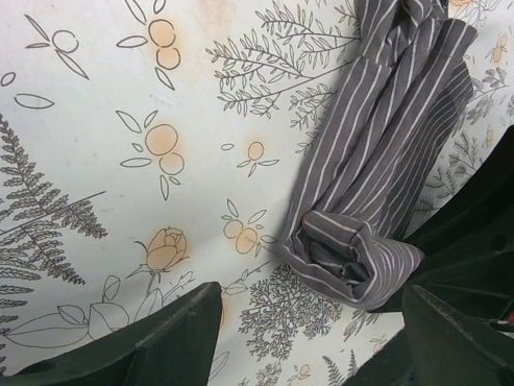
How far is the fingertip position from the striped cloth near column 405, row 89?
A) 12.7 cm B) 7.3 cm C) 2.4 cm D) 4.2 cm
Answer:
A
